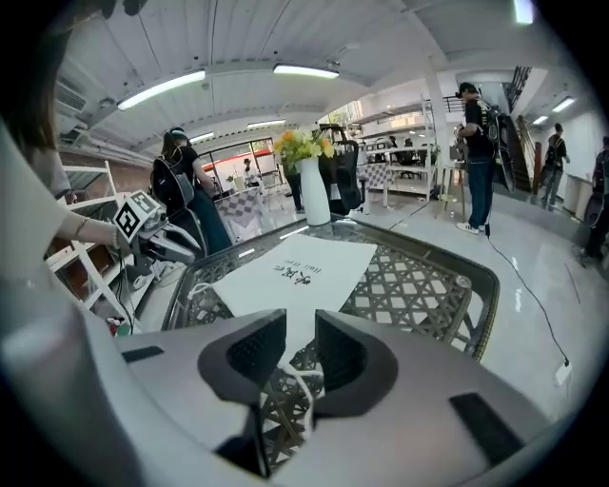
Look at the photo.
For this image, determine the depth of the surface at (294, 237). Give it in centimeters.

45.5 cm.

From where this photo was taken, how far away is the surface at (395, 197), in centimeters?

272.8 cm.

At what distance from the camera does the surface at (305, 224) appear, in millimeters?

559 mm.

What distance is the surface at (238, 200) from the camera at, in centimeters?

155.5 cm.

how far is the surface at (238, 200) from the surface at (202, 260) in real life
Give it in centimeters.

127.2 cm.

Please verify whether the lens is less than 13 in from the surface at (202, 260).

No.

